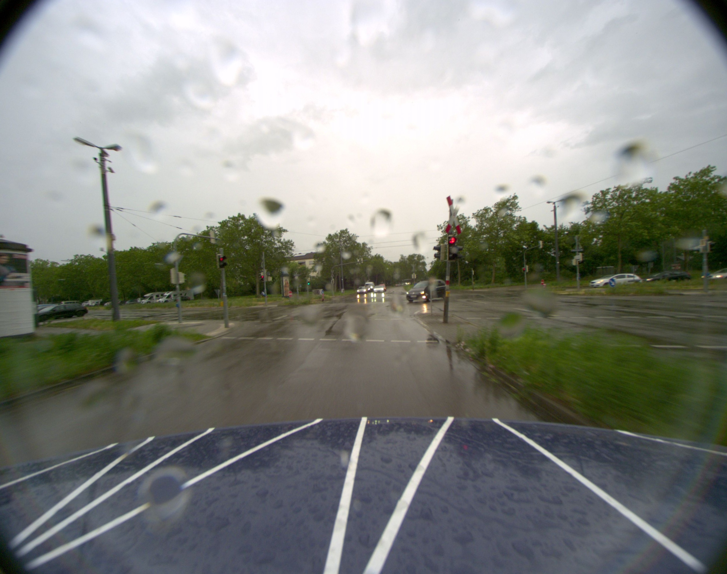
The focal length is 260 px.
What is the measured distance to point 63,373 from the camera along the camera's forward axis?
4551mm

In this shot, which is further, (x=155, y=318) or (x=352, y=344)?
(x=155, y=318)

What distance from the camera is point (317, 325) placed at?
10808 mm

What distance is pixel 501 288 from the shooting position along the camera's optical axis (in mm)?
36947

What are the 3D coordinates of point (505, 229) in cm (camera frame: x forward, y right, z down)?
(4061, 2239, -963)

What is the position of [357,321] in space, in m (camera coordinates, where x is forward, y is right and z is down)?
(11.41, -0.34, 1.43)

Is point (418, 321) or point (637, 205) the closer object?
point (418, 321)

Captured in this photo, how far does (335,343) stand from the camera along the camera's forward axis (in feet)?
24.4

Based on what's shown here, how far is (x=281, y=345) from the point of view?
293 inches

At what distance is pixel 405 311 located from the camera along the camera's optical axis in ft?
46.5

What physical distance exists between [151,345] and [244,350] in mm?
2324

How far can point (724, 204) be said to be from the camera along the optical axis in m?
29.9

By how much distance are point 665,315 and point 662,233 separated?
34.5m

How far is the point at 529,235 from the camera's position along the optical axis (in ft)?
127

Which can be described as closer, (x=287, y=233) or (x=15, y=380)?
(x=15, y=380)

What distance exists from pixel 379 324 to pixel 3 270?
15366 millimetres

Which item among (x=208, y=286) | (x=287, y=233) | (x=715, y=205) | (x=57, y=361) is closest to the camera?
(x=57, y=361)

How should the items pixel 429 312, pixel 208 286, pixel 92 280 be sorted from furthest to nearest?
pixel 92 280 → pixel 208 286 → pixel 429 312

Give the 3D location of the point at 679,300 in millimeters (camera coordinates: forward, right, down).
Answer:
(12618, 15557, 545)

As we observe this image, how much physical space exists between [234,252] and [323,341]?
156 ft

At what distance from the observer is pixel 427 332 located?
8490mm

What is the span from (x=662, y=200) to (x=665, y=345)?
4067 centimetres

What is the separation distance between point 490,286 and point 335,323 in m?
35.6
